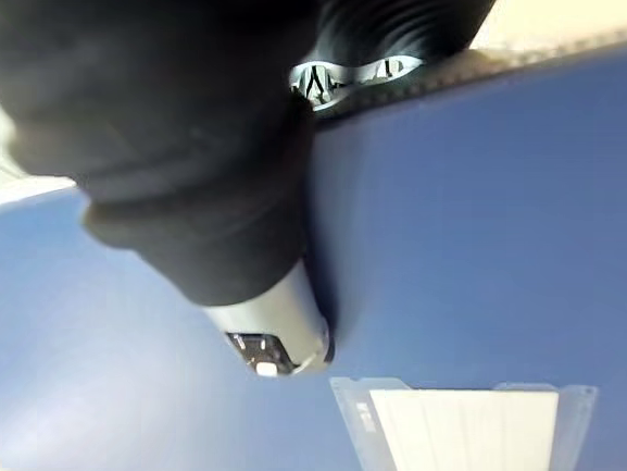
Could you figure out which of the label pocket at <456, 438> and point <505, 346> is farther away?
the label pocket at <456, 438>

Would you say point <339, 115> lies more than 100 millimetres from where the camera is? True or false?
false

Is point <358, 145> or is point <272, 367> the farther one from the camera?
point <272, 367>

